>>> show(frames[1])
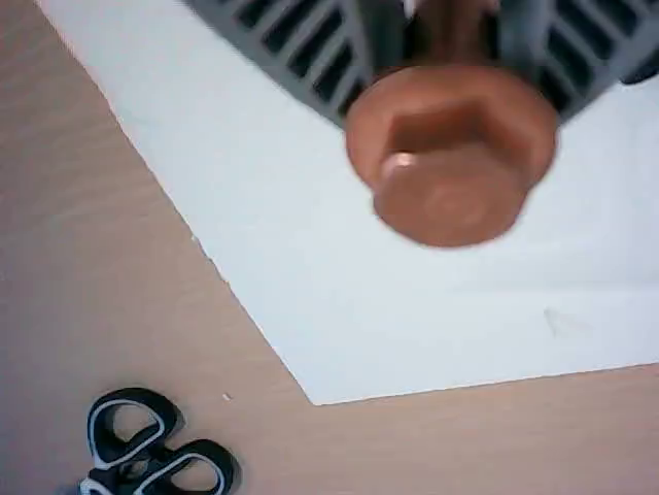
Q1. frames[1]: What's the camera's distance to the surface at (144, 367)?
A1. 26.3 centimetres

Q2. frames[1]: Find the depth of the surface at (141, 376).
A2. 26.3 centimetres

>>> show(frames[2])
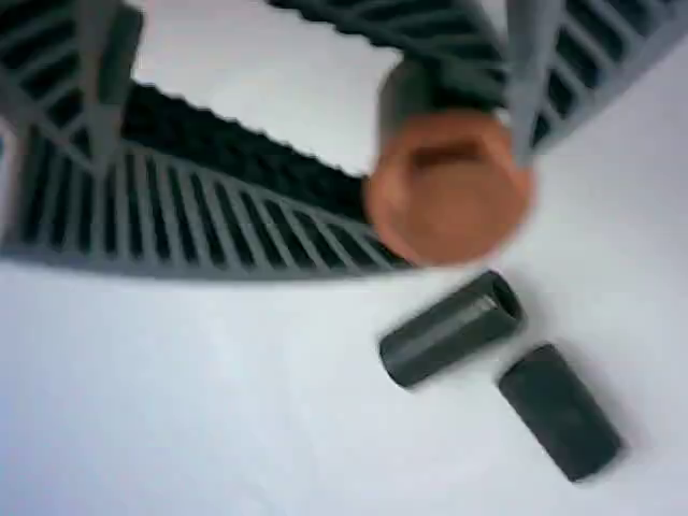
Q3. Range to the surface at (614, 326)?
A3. 28.1 centimetres

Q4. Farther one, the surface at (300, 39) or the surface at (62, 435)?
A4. the surface at (300, 39)

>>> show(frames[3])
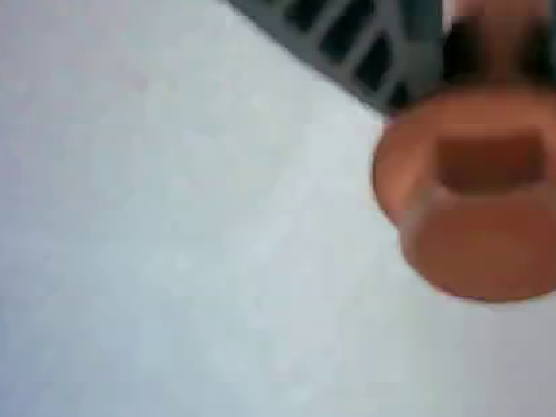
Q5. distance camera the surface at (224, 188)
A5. 13.3 centimetres

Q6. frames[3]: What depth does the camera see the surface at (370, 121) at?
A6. 12.5 centimetres

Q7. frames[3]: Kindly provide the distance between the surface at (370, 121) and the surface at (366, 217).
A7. 2.1 centimetres

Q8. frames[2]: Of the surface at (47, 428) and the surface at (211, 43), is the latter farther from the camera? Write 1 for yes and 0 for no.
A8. 1

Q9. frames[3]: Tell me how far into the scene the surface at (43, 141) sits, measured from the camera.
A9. 13.2 centimetres

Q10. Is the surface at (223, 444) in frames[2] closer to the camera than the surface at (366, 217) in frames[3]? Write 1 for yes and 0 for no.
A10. 0

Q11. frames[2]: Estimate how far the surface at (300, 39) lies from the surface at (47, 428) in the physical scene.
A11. 23.9 centimetres

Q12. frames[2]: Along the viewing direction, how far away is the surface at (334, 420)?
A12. 24.0 centimetres

